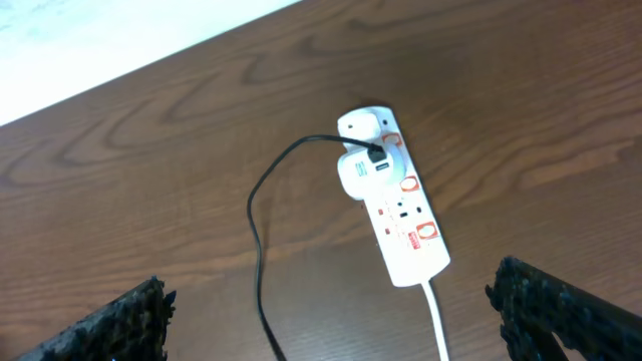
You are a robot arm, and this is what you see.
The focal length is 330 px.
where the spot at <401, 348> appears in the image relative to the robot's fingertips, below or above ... below
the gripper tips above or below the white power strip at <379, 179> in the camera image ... below
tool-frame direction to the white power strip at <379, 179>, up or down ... down
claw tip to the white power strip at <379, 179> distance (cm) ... 25.2
